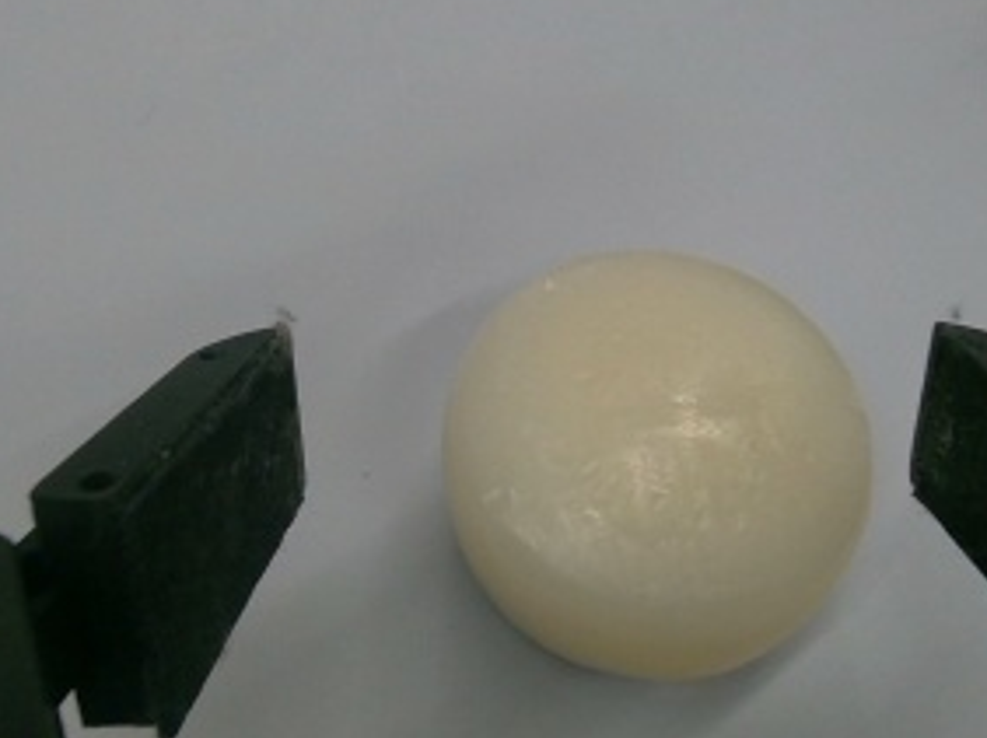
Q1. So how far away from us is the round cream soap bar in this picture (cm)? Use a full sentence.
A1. The range from the camera to the round cream soap bar is 10.9 centimetres.

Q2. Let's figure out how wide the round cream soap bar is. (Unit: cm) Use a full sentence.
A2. In reality, the round cream soap bar is 6.2 centimetres wide.

